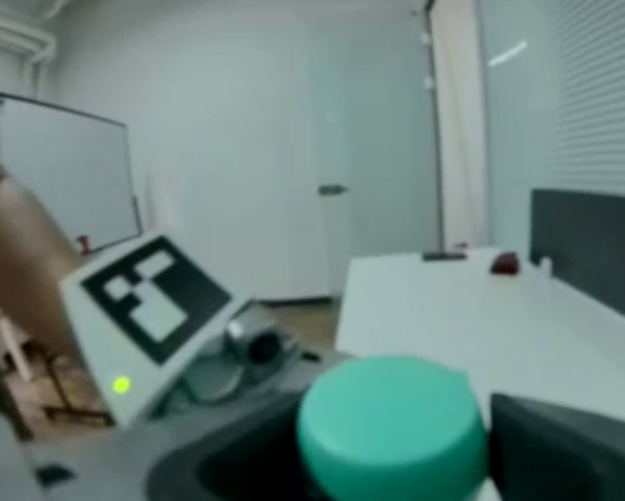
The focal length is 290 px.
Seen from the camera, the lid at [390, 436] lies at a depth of 0.066 m.
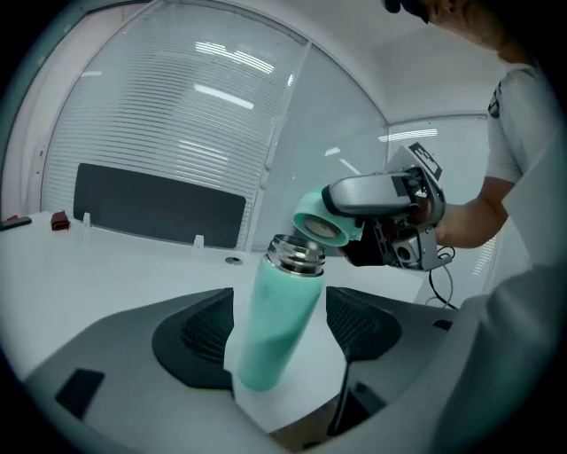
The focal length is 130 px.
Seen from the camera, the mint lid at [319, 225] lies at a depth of 0.112 m.
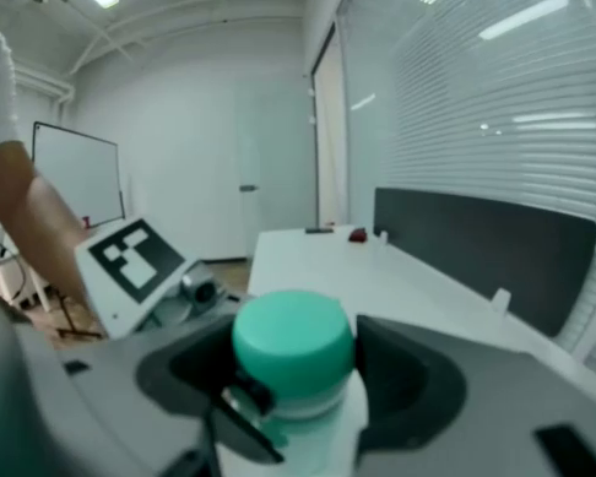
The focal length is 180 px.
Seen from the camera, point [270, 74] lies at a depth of 1.695 m.
